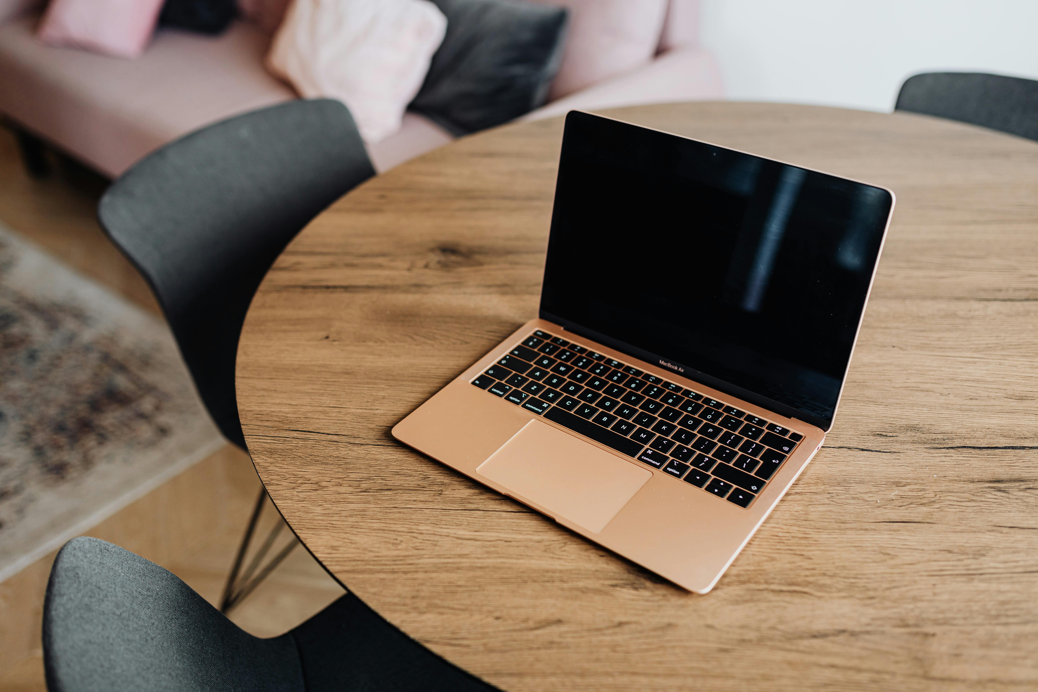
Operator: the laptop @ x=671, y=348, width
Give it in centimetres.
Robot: 27.9cm
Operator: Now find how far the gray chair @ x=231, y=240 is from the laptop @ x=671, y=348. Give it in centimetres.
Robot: 61.5cm
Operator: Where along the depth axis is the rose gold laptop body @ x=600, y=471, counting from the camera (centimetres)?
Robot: 75.9cm
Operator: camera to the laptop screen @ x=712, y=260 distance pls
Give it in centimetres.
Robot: 80.6cm
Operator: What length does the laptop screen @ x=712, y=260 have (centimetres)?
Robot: 28.0cm
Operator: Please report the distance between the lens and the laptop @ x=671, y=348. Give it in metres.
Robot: 0.843m
